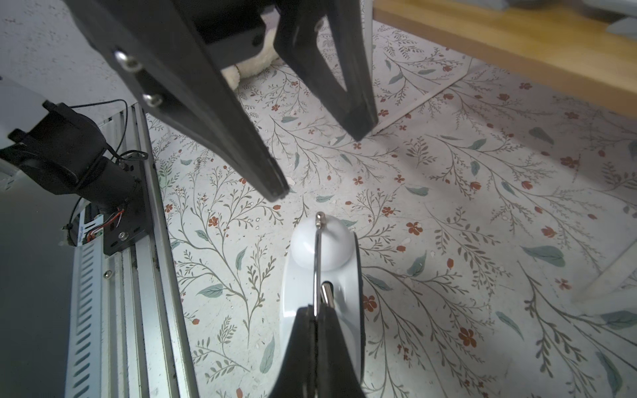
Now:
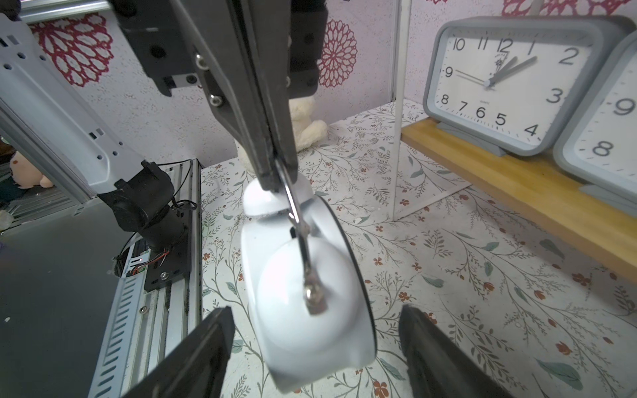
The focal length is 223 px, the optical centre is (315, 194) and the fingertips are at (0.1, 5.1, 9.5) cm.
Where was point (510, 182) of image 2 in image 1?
[517, 40]
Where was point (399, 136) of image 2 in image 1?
[370, 14]
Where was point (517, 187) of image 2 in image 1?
[525, 43]
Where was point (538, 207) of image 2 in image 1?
[554, 62]
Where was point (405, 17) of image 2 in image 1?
out of view
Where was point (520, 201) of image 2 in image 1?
[530, 59]
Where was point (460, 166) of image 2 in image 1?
[451, 33]
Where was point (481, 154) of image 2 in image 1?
[477, 13]
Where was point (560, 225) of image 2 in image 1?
[584, 78]
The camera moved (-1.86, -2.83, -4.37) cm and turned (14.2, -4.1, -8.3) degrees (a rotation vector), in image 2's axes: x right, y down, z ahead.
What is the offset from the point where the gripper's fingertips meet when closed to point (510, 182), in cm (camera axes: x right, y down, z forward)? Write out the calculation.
Match in image 1: (517, 40)
Lens distortion: small, but non-square pixels can throw off triangulation
Depth by eye ≈ 20.1 cm
Right of the camera = (x − centre x) × depth ÷ focal length = (510 − 315) × 20.1 ÷ 223 = 17.6 cm
Down from the camera = (y − centre y) × depth ÷ focal length = (182 − 194) × 20.1 ÷ 223 = -1.1 cm
Offset = (right, down, depth) − fingertips = (17.6, -1.1, 20.1) − (0.1, 5.1, 9.5) = (17.5, -6.2, 10.6) cm
Would closing now pinch that exact spot? no
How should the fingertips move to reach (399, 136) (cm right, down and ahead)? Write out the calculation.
Match in image 1: (370, 14)
Lens distortion: small, but non-square pixels can throw off triangulation
Depth by eye ≈ 29.8 cm
Right of the camera ≈ 11.1 cm
Down from the camera ≈ -7.3 cm
Offset = (right, down, depth) − fingertips = (11.1, -7.3, 29.8) − (0.1, 5.1, 9.5) = (11.0, -12.4, 20.3) cm
Would closing now pinch that exact spot? no
